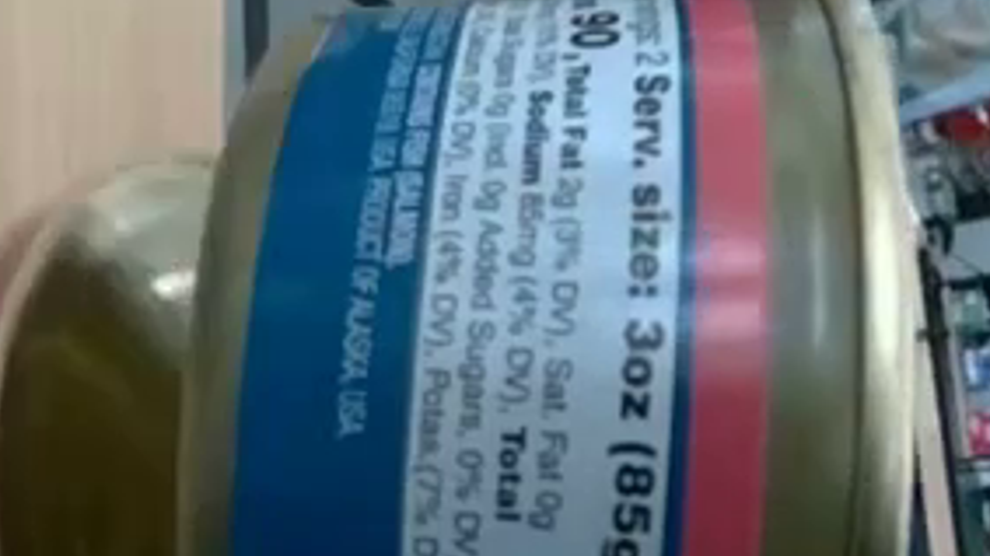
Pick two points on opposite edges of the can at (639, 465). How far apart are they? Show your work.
Real span ≈ 4.5 cm
Edge pixels: (185, 458), (906, 470)
Apparent span = √((906 - 185)² + (470 - 458)²) = 721 px
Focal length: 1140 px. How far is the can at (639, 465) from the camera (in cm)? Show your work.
Depth = focal length · real span / apparent span = 1140 · 4.5 / 721 = 7.1 cm
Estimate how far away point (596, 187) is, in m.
0.074
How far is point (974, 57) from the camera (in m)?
3.669
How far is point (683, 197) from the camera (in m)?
0.072
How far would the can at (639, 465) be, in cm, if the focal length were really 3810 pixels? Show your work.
Depth = focal length · real span / apparent span = 3810 · 4.5 / 721 = 23.8 cm
